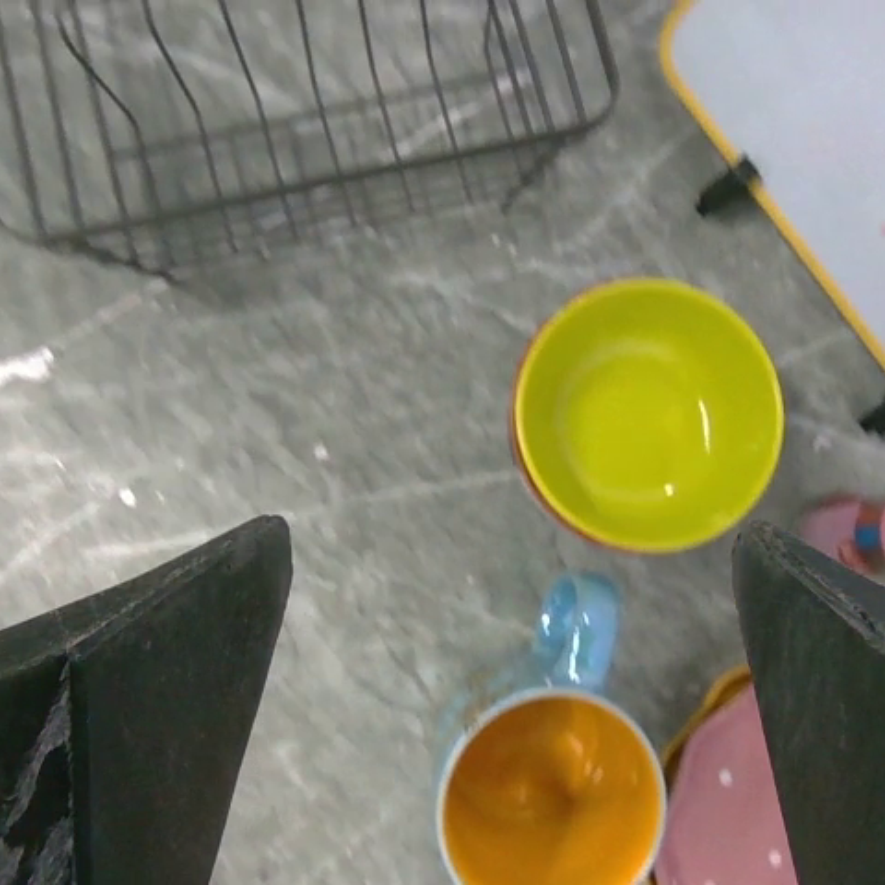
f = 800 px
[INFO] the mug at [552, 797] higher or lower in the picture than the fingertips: Lower.
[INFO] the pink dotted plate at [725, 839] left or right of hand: Right.
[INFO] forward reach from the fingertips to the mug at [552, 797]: 3.5 cm.
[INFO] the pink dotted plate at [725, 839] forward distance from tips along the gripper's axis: 1.8 cm.
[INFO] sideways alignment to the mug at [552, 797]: Right: 1.1 cm.
